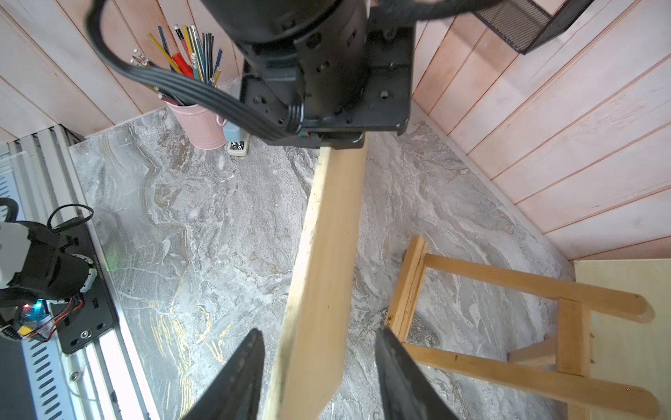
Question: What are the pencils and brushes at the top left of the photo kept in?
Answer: They are in a small pink bucket-like cup.

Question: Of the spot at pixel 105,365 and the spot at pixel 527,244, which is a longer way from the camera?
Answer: the spot at pixel 527,244

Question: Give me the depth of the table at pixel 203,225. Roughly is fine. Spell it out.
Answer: four hundred thirty-seven millimetres

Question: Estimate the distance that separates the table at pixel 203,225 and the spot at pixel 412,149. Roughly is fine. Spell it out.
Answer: four hundred seventy-two millimetres

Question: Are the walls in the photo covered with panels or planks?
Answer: Yes

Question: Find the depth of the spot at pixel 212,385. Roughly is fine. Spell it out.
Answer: sixty-seven millimetres

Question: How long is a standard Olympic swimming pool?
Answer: 50 metres

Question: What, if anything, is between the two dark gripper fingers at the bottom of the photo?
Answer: A pale wooden board

